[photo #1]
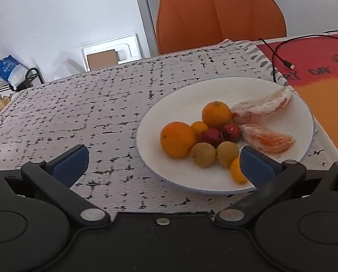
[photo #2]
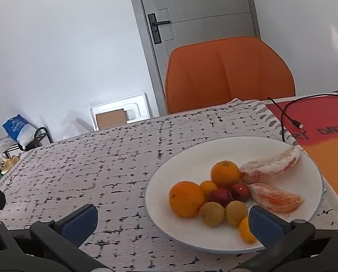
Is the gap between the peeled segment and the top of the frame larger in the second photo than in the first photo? yes
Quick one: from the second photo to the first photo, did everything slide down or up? up
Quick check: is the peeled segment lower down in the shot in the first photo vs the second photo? no
